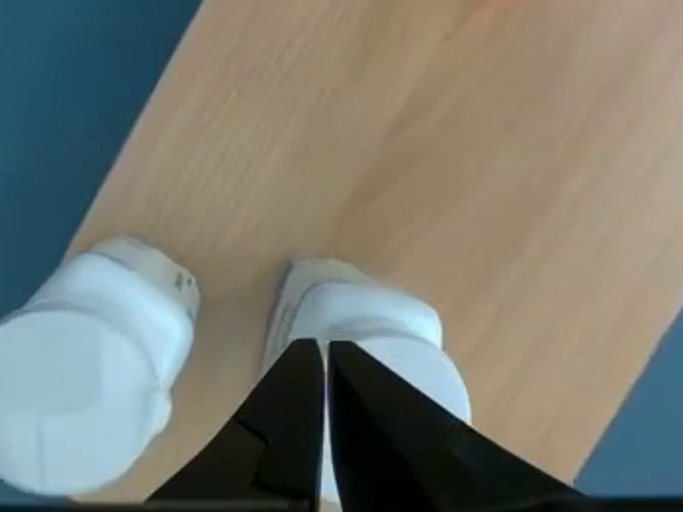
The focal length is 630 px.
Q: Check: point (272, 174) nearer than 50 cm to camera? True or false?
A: True.
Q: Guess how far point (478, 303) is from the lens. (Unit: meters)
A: Roughly 0.217 m.
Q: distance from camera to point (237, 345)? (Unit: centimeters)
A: Roughly 20.2 cm.
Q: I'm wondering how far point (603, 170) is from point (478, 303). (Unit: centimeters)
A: Roughly 6.1 cm.
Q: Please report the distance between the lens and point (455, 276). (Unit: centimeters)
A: Roughly 21.4 cm.
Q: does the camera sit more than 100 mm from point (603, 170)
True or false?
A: True.
